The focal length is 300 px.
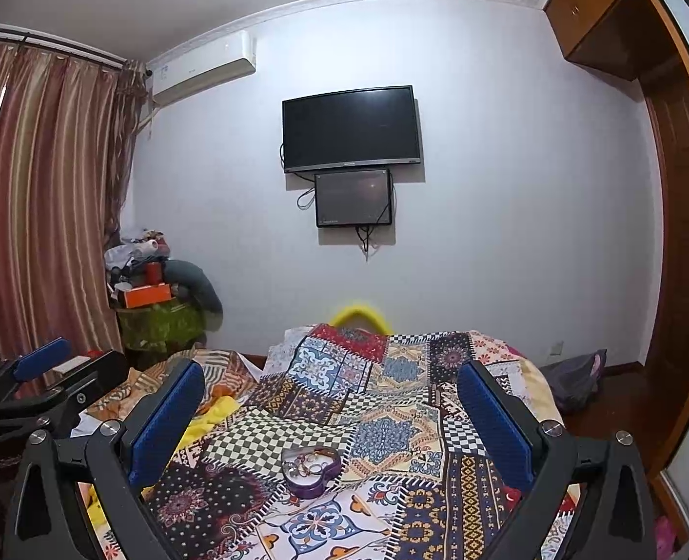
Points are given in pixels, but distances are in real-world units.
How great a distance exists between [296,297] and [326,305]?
18.4 cm

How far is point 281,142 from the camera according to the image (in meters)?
1.57

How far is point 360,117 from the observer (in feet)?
4.61

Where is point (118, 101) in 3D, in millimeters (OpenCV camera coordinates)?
(-1619, -1312, 1430)

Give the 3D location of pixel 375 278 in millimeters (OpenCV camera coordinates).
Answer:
(167, -9, 1611)

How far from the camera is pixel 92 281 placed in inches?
54.65

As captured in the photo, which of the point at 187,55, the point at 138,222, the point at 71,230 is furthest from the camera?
the point at 138,222

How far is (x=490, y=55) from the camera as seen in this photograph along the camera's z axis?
1220 mm

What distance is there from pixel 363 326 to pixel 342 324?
0.404 ft

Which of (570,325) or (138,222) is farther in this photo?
(138,222)

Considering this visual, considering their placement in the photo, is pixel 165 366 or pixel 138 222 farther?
pixel 138 222

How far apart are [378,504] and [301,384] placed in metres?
0.43

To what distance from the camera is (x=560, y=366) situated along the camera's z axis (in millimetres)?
1318

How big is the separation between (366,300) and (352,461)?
121.4 cm

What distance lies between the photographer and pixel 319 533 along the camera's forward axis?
0.27 metres

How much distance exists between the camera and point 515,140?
4.284 ft

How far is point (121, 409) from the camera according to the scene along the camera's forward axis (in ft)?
2.38

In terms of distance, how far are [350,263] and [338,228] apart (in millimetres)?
200

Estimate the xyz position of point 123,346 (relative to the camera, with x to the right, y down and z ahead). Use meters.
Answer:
(-1.414, 0.429, 1.522)

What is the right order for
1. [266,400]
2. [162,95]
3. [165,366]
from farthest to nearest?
[162,95], [165,366], [266,400]

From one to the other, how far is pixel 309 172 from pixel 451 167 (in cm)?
75.7

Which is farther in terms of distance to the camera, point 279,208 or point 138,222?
point 138,222

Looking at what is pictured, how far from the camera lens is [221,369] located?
112.2 cm
